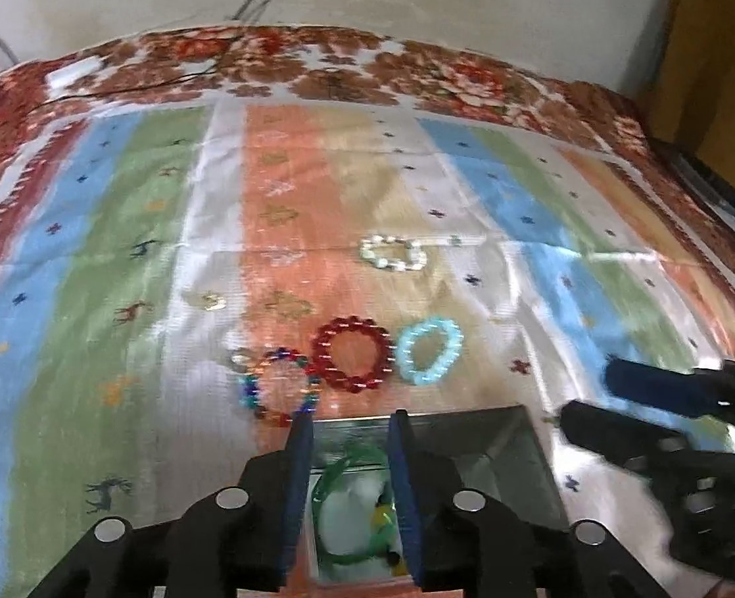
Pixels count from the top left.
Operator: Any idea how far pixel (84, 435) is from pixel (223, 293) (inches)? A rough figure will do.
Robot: 7
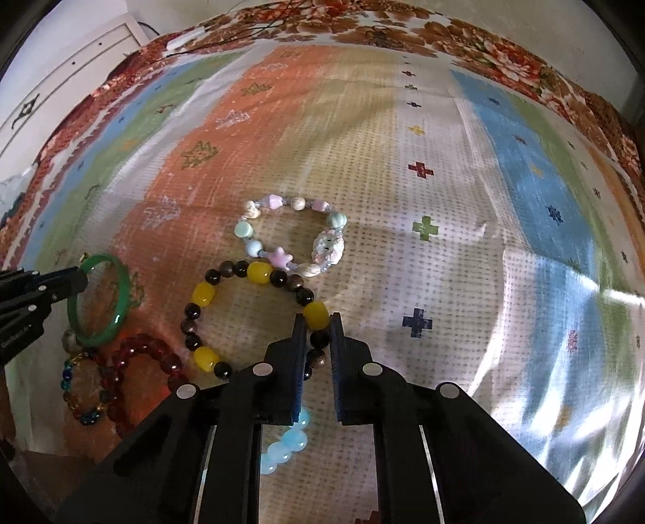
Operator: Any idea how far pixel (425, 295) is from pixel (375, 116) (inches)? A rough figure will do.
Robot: 7
